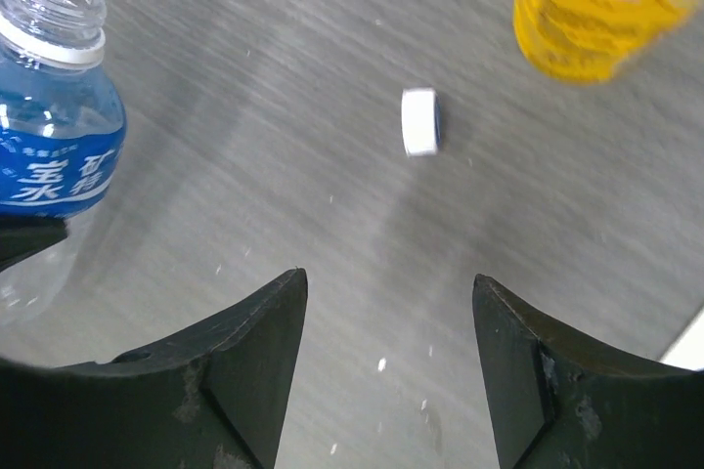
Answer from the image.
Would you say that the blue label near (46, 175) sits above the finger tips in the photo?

Yep.

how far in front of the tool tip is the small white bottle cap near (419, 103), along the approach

About 9.4 cm along the axis.

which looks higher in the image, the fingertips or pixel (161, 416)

The fingertips are higher in the image.

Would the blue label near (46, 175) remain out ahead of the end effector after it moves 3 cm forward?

yep

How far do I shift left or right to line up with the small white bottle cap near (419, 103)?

Approximately 1.4 cm to the right.

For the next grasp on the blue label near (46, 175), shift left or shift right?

Pretty sure it's left.

